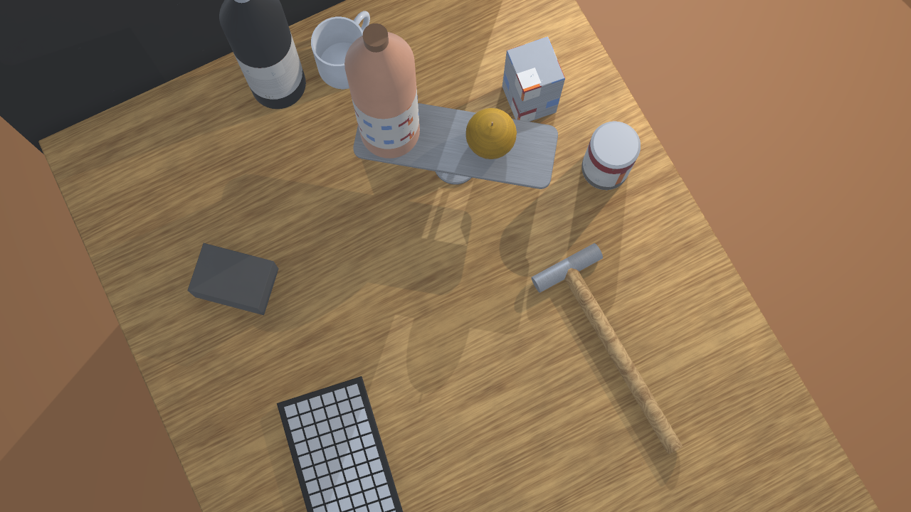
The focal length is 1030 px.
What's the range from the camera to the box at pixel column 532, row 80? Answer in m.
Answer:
1.50 metres
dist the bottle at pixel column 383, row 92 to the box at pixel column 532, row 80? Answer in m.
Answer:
0.31 metres
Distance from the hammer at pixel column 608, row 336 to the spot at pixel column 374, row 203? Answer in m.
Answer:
0.41 metres
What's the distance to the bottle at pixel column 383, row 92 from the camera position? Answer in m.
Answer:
1.27 metres
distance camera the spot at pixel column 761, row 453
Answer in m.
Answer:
1.50 metres
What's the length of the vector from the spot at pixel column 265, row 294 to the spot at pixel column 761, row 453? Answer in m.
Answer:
0.77 metres
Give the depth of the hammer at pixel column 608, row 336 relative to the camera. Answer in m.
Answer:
1.52 metres
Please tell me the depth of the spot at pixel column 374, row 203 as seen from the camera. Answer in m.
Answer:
1.59 metres
